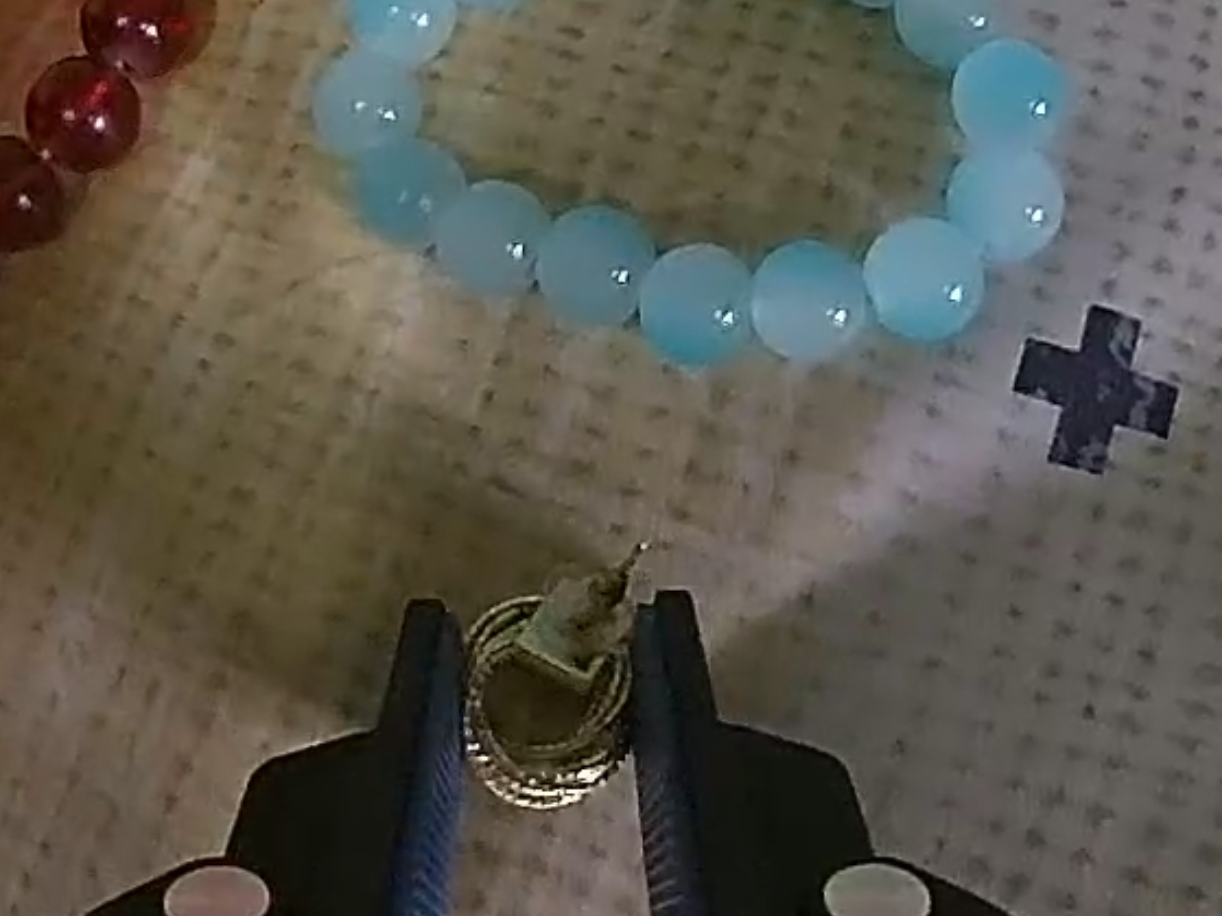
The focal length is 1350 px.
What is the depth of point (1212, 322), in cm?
12.2
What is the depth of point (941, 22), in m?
0.136
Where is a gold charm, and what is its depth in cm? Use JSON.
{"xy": [543, 659], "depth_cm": 12.0}
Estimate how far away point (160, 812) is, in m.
0.120
